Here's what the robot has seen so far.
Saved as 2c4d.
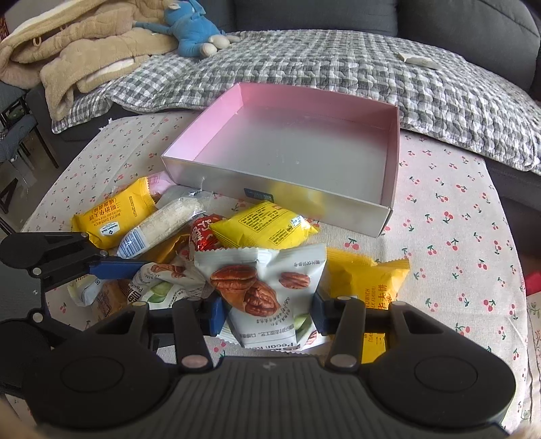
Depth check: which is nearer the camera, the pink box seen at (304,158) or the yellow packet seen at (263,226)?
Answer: The yellow packet
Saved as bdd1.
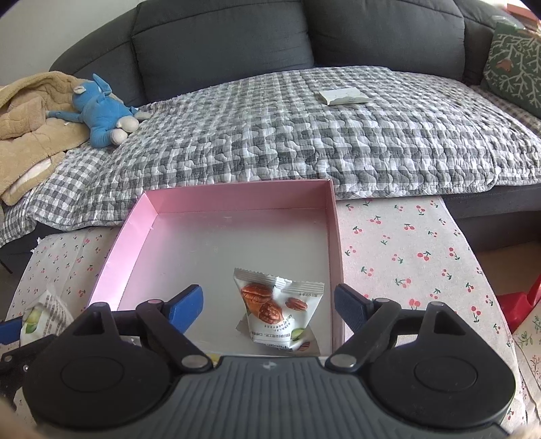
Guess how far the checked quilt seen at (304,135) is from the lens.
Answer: 324 mm
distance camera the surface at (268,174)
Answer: 322 mm
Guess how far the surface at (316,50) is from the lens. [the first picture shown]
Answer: 430 mm
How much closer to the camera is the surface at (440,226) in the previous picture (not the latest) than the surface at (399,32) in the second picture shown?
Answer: 285 mm
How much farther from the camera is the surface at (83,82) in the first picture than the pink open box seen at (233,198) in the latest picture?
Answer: 189 mm
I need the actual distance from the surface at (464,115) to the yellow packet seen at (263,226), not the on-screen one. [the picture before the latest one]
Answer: 372 mm
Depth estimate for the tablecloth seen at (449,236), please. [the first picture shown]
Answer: 217 mm
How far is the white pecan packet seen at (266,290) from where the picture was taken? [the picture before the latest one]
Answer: 115 mm
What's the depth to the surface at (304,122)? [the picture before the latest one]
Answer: 344 mm
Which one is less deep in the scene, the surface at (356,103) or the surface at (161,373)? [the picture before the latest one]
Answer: The surface at (161,373)
